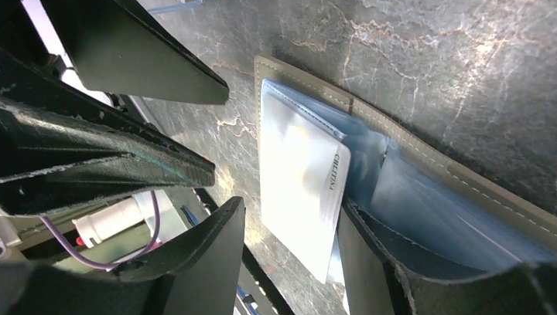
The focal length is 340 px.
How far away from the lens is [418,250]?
8.3 cm

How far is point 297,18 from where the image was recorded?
0.137m

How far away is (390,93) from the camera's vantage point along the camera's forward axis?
0.112 meters

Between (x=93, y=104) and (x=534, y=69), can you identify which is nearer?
(x=534, y=69)

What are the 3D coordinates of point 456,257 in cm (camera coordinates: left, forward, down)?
(-5.5, 10.0, 3.1)

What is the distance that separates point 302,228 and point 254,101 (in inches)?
3.01

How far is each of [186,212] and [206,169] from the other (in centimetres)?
32.2

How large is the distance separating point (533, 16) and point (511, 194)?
0.046m

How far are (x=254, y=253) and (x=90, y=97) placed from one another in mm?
206

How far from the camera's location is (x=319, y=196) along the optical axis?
0.473 feet

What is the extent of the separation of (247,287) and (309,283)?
0.145 metres

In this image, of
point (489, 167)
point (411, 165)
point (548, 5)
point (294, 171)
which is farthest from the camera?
point (294, 171)

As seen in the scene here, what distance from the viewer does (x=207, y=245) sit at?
0.293 feet

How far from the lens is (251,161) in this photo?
0.739 feet

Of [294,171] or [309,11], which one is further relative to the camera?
[294,171]

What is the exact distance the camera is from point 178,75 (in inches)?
6.67

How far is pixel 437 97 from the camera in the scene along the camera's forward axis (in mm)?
98

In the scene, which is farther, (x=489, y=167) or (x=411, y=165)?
(x=411, y=165)

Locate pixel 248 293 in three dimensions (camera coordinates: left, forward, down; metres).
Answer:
(0.031, 0.352, 0.145)

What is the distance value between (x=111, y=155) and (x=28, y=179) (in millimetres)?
41

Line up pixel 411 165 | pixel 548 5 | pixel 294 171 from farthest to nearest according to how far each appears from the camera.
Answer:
pixel 294 171
pixel 411 165
pixel 548 5

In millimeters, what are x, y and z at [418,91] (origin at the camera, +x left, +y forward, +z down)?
(-44, 102, -21)

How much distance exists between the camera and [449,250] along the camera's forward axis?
0.101m
